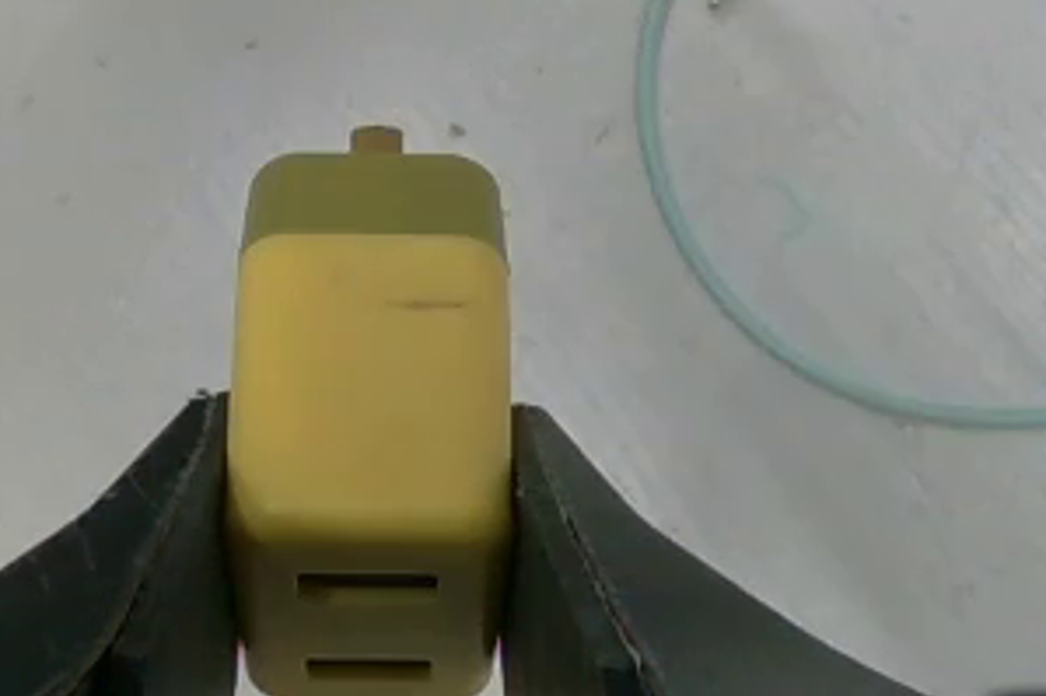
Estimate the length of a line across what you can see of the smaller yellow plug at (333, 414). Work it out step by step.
Physical span ≈ 2.5 cm
Edge pixels: (232, 414), (509, 414)
Span in the image = 509 − 232 = 277 px
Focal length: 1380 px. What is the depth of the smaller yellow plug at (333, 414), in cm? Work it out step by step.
Depth = focal length × physical span ÷ span in the image = 1380 × 2.5 ÷ 277 = 12.5 cm
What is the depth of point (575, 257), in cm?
26.8
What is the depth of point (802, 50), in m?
0.25
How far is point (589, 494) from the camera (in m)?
0.11
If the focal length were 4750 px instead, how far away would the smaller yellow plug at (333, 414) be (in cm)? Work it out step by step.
Depth = focal length × physical span ÷ span in the image = 4750 × 2.5 ÷ 277 = 42.9 cm
